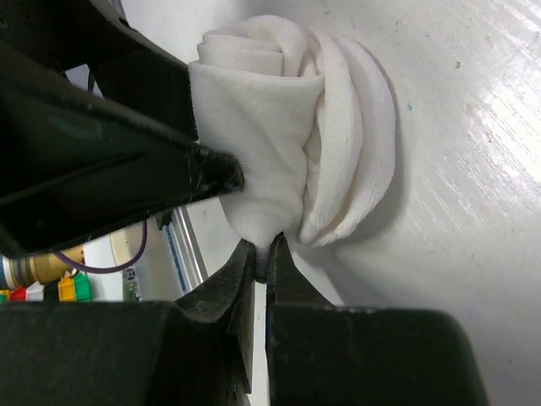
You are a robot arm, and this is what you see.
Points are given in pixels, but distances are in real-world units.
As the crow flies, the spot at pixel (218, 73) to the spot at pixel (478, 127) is 3.1 inches.
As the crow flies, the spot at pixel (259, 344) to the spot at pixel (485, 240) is 2.7 inches.
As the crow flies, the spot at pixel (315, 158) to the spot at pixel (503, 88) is 2.5 inches.
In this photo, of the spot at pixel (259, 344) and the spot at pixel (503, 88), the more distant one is the spot at pixel (503, 88).
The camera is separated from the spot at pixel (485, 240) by 3.4 inches.
